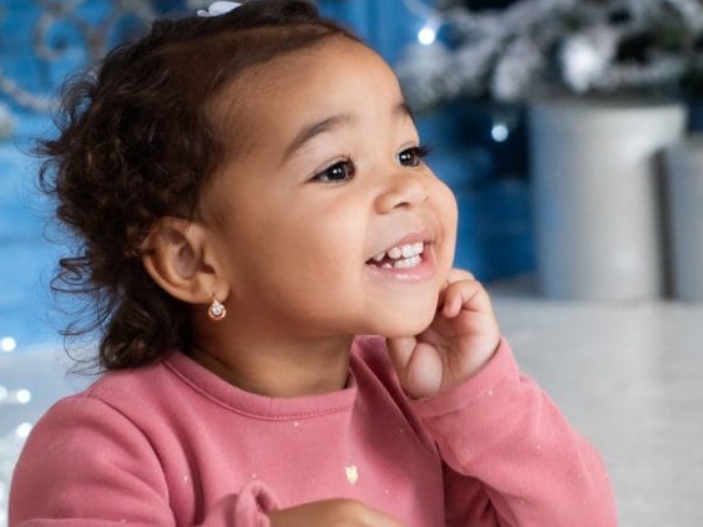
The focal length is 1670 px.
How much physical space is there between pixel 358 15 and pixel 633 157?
68cm

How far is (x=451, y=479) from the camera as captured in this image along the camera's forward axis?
1.13m

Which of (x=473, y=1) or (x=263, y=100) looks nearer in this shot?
(x=263, y=100)

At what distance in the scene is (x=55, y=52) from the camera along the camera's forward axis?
327cm

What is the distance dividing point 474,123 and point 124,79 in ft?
9.81

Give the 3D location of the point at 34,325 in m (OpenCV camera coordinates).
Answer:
(-0.60, 0.12, 3.19)

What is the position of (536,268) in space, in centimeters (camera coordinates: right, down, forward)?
(43, 1, 385)

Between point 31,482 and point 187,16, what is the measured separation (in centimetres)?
31

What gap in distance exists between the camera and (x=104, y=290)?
110 centimetres

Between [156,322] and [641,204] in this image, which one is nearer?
[156,322]

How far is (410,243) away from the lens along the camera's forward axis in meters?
1.00

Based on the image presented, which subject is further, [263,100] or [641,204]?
[641,204]

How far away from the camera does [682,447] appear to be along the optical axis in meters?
2.28

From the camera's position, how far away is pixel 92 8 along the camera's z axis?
349 centimetres

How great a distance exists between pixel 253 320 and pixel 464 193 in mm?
2856

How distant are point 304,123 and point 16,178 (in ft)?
7.41

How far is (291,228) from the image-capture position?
38.3 inches

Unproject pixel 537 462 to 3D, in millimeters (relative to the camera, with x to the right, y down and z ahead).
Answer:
(118, 126, 1055)

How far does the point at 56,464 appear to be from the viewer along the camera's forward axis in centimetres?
96

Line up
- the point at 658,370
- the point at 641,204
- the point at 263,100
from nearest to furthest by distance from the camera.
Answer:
the point at 263,100 → the point at 658,370 → the point at 641,204

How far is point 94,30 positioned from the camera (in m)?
3.24

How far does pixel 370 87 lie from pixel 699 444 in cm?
143

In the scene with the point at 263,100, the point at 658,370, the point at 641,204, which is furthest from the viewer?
the point at 641,204
